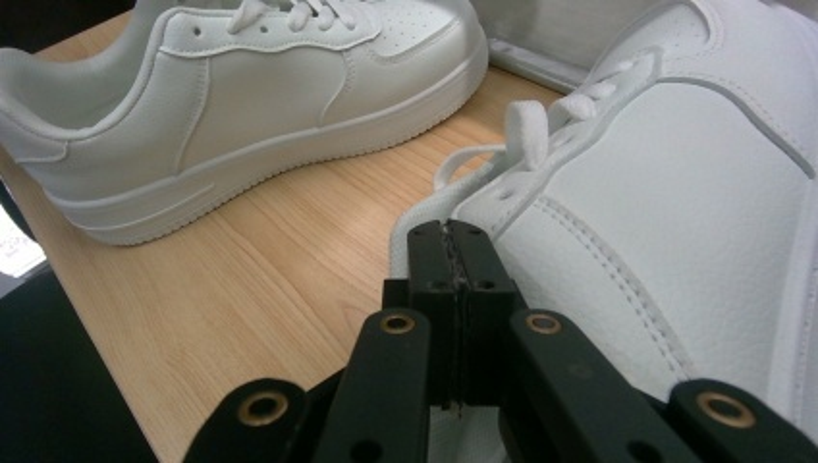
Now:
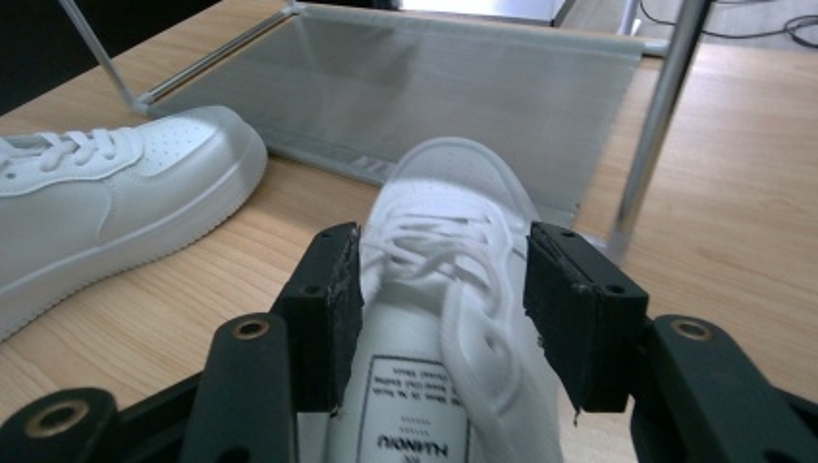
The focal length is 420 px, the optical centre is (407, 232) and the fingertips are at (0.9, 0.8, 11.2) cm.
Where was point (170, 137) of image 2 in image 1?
[404, 17]
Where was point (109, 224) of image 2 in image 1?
[336, 104]
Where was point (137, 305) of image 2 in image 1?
[347, 199]
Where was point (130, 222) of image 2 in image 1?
[355, 106]
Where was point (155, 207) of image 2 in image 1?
[383, 93]
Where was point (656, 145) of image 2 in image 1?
out of view
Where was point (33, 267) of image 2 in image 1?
[259, 137]
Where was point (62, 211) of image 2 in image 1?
[300, 79]
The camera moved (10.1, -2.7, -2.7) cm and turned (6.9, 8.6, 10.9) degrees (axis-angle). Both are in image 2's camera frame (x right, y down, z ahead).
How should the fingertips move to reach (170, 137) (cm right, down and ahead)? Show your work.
In image 1: (404, 17)
Lens distortion: small
Corrected for the turn = (404, 17) rotated by (-6.9, -8.6, -10.9) degrees = (308, 84)
Disparity in x = 308 - 170 = 138 px
Pixels from centre = 308 - 407 = -99 px
Depth = (focal length * move right - pixels from centre * move ahead) / disparity = (420 * 10.1 - (-99) * (-2.7)) / 138 = (4242 - 267.3) / 138 = 3974.7 / 138 = 28.8 cm
Right of the camera: about -16.4 cm
Down from the camera: about -6.6 cm
From the fingertips = (right, down, depth) - fingertips = (-16.4, -6.6, 28.8) - (0.9, 0.8, 11.2) = (-17.3, -7.4, 17.6) cm
Is that point where the fingertips would close? no
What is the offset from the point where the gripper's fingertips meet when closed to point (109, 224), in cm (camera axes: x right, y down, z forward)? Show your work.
In image 1: (336, 104)
Lens distortion: small
Corrected for the turn = (336, 104) rotated by (-6.9, -8.6, -10.9) degrees = (253, 175)
Disparity in x = 253 - 109 = 144 px
Pixels from centre = 253 - 407 = -154 px
Depth = (focal length * move right - pixels from centre * move ahead) / disparity = (420 * 10.1 - (-154) * (-2.7)) / 144 = (4242 - 415.8) / 144 = 3826.2 / 144 = 26.6 cm
Right of the camera: about -19.1 cm
Down from the camera: about -0.5 cm
From the fingertips = (right, down, depth) - fingertips = (-19.1, -0.5, 26.6) - (0.9, 0.8, 11.2) = (-20.0, -1.3, 15.4) cm
Is that point where the fingertips would close? no
